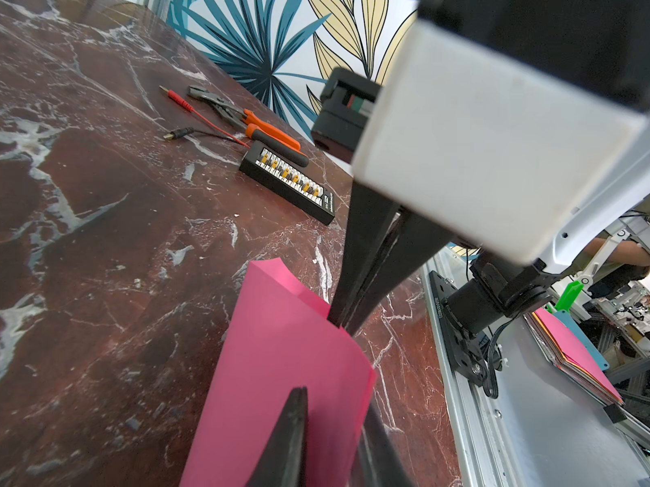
What is the depth value of the black connector strip located at (290,181)?
38 cm, roughly.

Quick one: depth of the paper located at (274,358)?
Estimated at 12 cm.

Report the depth value at the red probe lead located at (177,99).
37 cm from the camera.

Where along the depth axis is the spot at pixel (174,248), counting from the camera?
Estimated at 22 cm.

